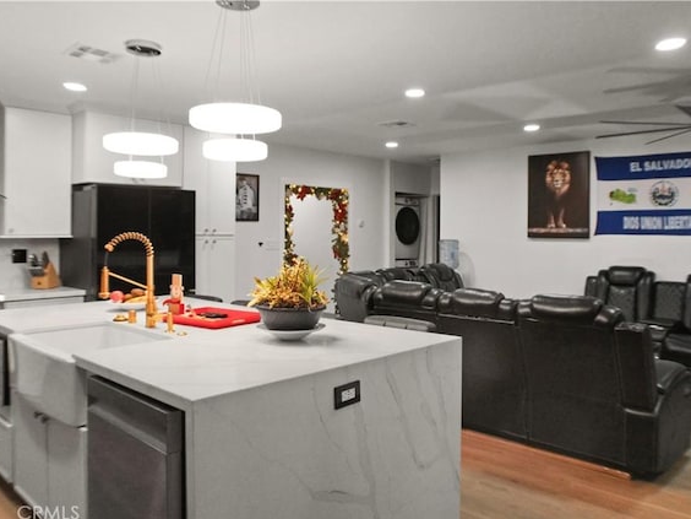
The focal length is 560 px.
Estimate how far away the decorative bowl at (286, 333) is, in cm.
222.6
